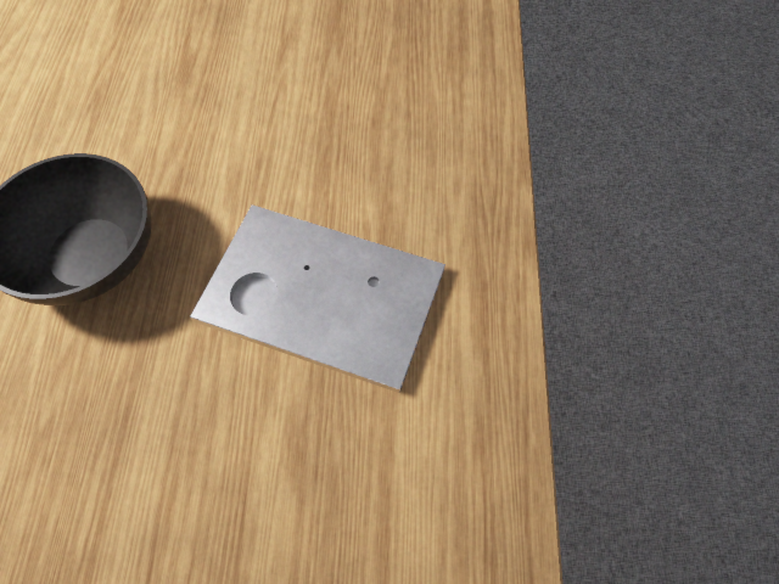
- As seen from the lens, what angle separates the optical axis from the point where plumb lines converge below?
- 26°
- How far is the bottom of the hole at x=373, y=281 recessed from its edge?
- 0.4 cm
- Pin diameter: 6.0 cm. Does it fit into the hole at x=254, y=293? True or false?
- false
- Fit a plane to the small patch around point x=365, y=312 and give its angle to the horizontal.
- 0°
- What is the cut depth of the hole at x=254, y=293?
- 0.7 cm
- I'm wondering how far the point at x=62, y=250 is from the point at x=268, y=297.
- 16.1 cm
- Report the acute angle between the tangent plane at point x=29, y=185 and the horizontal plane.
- 76°
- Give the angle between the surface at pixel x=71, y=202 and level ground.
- 43°
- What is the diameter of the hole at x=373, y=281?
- 0.8 cm
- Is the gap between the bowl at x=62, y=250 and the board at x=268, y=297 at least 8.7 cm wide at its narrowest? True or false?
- false
